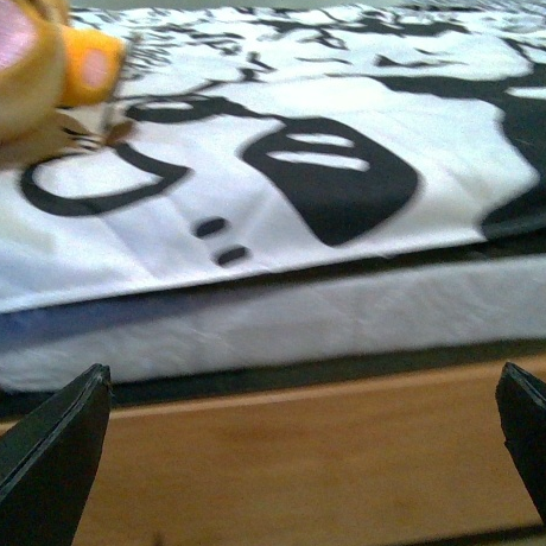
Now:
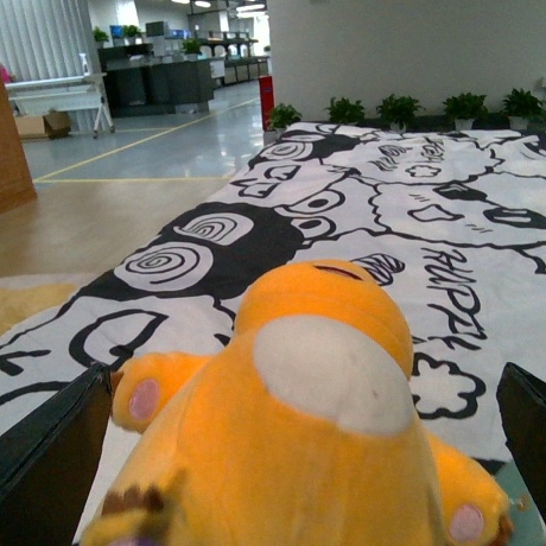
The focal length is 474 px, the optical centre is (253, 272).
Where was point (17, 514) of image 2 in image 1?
on the gripper
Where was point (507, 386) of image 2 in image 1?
on the gripper
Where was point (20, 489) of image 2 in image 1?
on the gripper
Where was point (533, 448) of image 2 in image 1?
on the gripper
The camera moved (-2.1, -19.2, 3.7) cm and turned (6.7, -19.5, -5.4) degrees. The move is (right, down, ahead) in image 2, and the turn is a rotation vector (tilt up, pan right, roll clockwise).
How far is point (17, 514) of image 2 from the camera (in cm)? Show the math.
In image 1: it moves with the camera, so can't triangulate
Depth by eye ≈ 7.0 cm
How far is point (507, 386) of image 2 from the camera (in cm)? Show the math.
In image 1: it moves with the camera, so can't triangulate
Depth by eye ≈ 10.3 cm
